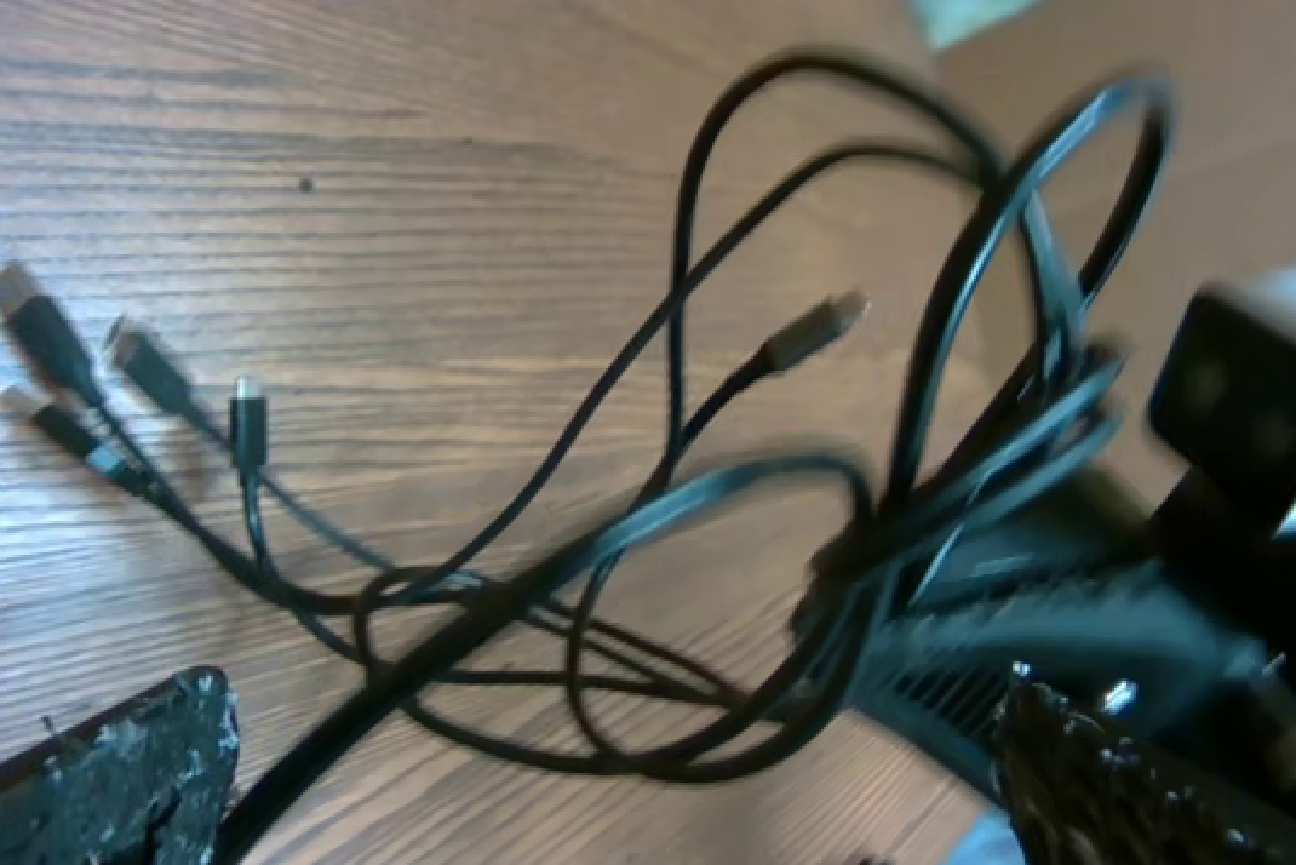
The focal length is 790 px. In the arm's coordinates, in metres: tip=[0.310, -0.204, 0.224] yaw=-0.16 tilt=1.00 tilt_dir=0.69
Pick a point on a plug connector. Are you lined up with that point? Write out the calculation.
Plug connector: pixel (37, 325)
Where the gripper would land if it went straight down: (111, 647)
Gap right in the picture ≈ -0.035 m
Gap up in the picture ≈ 0.101 m
Picture right, in the arm's axes = (cos(yaw), sin(yaw)) = (cos(-0.16), sin(-0.16)) = (0.987, -0.159)
Picture up, in the arm's axes = (-sin(yaw), cos(yaw)) = (0.159, 0.987)
Move = gap right × picture right + gap up × picture up = -0.035 × (0.987, -0.159) + 0.101 × (0.159, 0.987) = (-0.018, 0.105) m
Target = tip + move = (0.310, -0.204) + (-0.018, 0.105) = (0.292, -0.099) m
Length of the move = √((-0.018)² + 0.105²) = 0.107 m
Lined up (within 0.02 m)? 0.107 ≥ 0.02, so no
